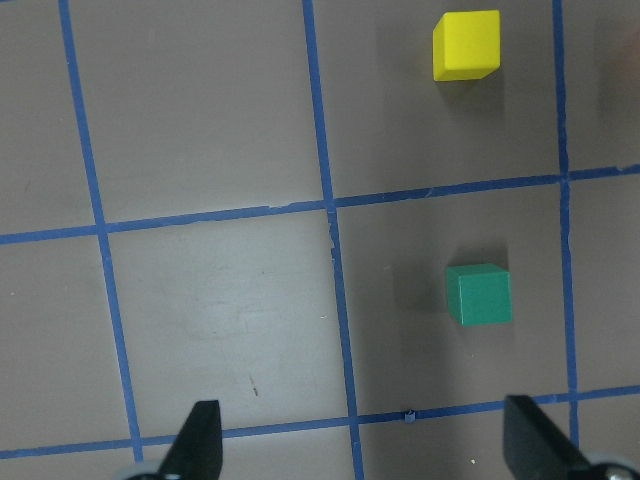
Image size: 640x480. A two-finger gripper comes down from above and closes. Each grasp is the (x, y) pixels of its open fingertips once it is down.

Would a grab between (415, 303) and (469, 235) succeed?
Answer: No

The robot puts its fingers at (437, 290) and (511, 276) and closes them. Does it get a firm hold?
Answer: Yes

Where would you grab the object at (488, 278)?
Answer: [[431, 301], [518, 289]]

